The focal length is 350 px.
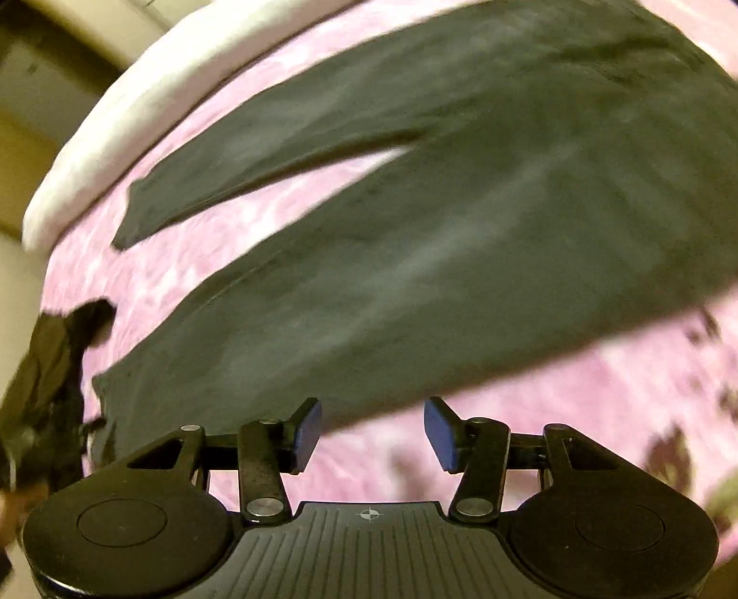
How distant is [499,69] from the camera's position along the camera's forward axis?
27.7 centimetres

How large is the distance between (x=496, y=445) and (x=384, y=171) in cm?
26.3

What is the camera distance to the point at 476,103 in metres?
0.278

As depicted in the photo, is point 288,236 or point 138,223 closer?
point 288,236

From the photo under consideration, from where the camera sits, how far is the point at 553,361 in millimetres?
189

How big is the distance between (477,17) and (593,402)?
449mm

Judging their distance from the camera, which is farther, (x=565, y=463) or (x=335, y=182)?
(x=335, y=182)

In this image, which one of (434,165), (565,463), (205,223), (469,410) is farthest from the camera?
(205,223)

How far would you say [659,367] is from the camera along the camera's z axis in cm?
15.7

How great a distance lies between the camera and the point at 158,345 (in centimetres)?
34.9

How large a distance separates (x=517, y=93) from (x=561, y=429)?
0.301m

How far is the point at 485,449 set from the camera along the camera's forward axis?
76mm

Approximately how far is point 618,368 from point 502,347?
0.255 feet

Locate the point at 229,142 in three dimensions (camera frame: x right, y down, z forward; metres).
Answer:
(-0.197, -0.225, 0.433)

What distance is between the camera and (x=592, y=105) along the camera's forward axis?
0.726 feet

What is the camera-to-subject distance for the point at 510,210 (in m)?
0.236

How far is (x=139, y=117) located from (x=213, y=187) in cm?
33.2

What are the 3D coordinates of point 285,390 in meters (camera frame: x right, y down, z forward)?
(-0.065, 0.072, 0.263)

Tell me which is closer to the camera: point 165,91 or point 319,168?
point 319,168

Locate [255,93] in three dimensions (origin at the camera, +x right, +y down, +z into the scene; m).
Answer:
(-0.176, -0.323, 0.457)

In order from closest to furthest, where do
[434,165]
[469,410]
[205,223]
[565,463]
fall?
[565,463]
[469,410]
[434,165]
[205,223]

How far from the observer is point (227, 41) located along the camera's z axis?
45.4cm

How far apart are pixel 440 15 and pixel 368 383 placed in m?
0.471
